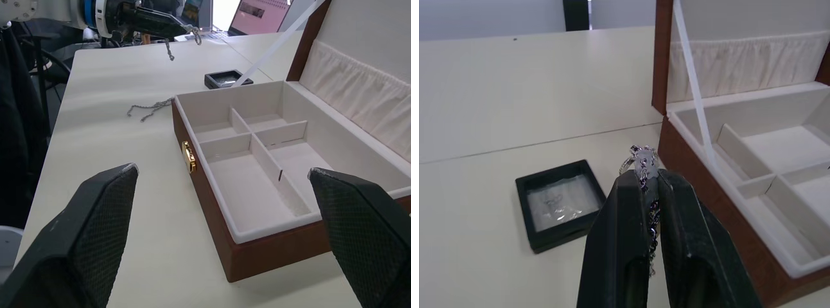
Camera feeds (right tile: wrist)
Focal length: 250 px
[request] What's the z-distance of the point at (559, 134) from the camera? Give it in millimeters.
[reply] Around 302mm.
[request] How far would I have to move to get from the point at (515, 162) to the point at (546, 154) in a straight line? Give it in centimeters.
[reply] approx 3.2cm
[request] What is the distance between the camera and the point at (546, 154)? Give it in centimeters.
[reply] Approximately 27.5cm.
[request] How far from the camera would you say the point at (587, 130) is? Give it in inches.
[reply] The depth is 12.1in.
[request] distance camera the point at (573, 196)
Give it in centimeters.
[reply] Depth: 22.7cm.
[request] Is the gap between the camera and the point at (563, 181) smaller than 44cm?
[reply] yes
